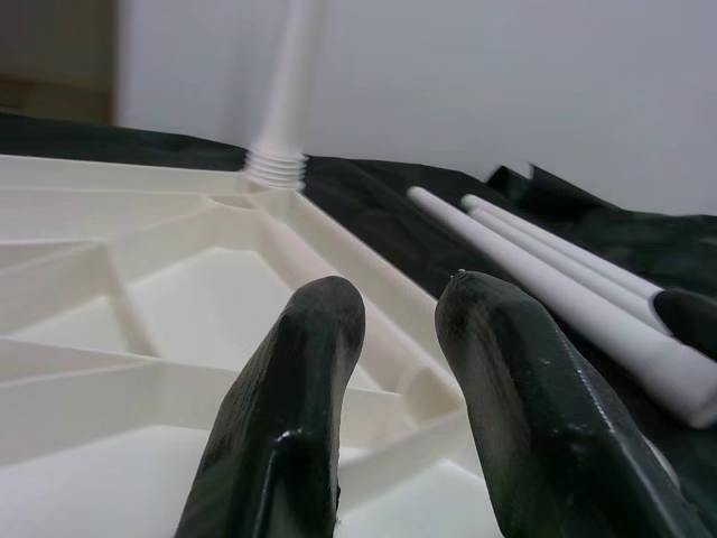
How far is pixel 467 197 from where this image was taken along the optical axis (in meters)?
0.625

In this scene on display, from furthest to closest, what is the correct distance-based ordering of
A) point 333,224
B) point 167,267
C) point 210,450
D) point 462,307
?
1. point 333,224
2. point 167,267
3. point 462,307
4. point 210,450

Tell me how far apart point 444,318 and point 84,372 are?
14.0 cm

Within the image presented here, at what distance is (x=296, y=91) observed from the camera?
38.0cm

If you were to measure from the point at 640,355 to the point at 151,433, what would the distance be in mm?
310

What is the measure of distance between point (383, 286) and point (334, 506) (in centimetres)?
23.8

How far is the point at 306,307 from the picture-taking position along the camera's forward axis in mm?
79

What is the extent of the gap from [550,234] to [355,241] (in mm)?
315

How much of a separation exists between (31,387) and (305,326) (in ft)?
0.446

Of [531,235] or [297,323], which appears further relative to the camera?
[531,235]

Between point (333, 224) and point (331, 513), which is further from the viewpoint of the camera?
point (333, 224)

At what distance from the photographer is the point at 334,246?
34.6 cm

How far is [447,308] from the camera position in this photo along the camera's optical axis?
0.311 ft

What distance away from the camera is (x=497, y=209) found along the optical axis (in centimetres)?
59.7

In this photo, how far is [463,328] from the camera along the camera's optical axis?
8.6cm

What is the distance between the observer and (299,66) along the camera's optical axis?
14.80 inches

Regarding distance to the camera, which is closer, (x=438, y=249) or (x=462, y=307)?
(x=462, y=307)

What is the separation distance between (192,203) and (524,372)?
311 millimetres

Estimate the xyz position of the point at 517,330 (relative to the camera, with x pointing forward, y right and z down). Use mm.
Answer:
(69, 23, 10)

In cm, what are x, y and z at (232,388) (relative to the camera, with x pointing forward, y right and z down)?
(6.8, -2.0, 1.8)

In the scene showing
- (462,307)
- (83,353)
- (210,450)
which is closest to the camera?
(210,450)

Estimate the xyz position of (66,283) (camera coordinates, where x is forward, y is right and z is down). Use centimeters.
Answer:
(22.4, -15.0, 0.8)

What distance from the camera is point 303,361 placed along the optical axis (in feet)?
0.217
